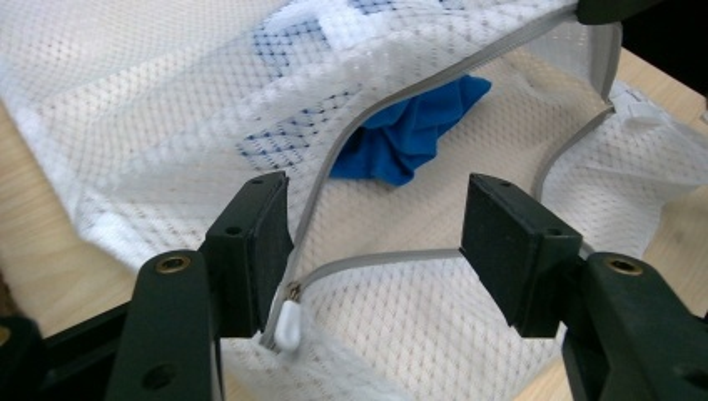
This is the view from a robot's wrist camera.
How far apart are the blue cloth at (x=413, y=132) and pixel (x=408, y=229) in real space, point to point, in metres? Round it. Approximately 0.06 m.
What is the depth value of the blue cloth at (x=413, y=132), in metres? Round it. Approximately 0.22 m.
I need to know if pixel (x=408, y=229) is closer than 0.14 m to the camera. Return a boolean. False
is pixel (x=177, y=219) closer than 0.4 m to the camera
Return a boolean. True
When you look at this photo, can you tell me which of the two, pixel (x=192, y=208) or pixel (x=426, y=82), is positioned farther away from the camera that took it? Pixel (x=192, y=208).
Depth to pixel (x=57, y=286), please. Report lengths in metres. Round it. Approximately 0.17 m.
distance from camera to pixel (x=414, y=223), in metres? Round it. Approximately 0.22 m.
